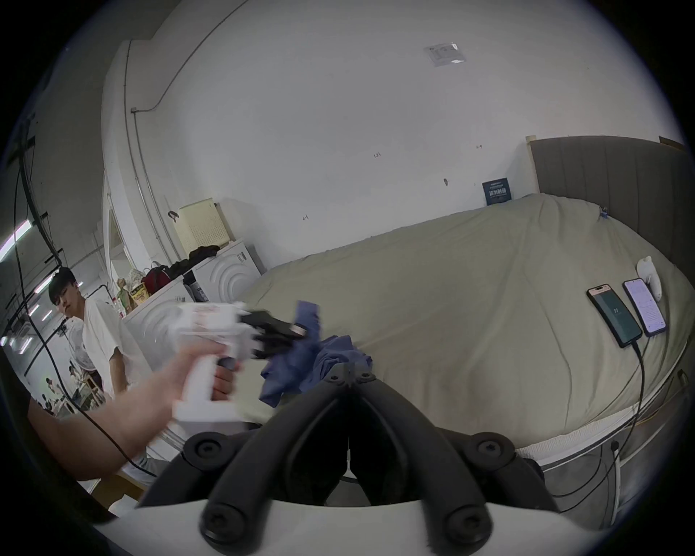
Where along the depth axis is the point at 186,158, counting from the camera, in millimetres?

about 1492 mm

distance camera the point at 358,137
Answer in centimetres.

about 106.9 cm

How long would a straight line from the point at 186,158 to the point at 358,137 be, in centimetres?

about 187.8 cm

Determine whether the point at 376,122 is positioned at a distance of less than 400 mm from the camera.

no

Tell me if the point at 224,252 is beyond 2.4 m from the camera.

no

